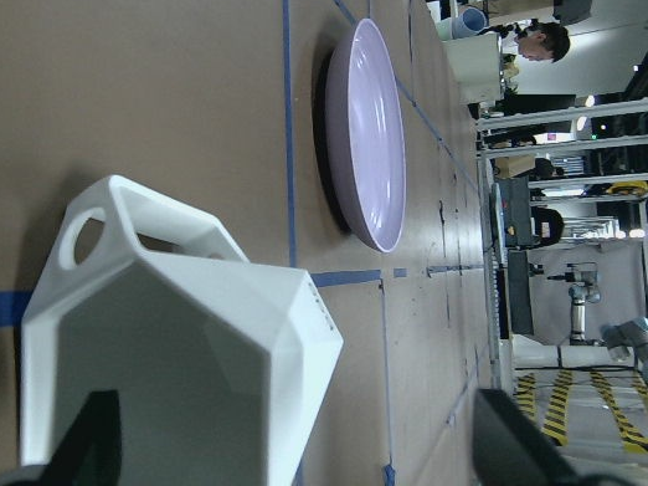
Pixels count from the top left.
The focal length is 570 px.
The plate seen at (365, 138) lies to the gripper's right.
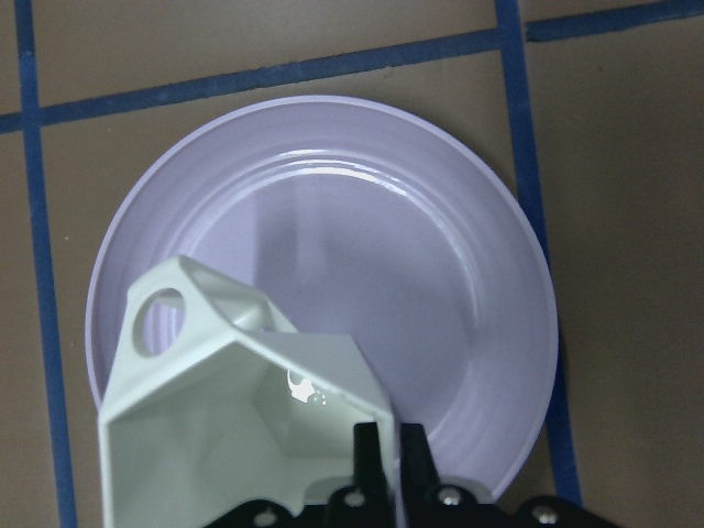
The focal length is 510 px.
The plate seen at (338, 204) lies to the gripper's left.
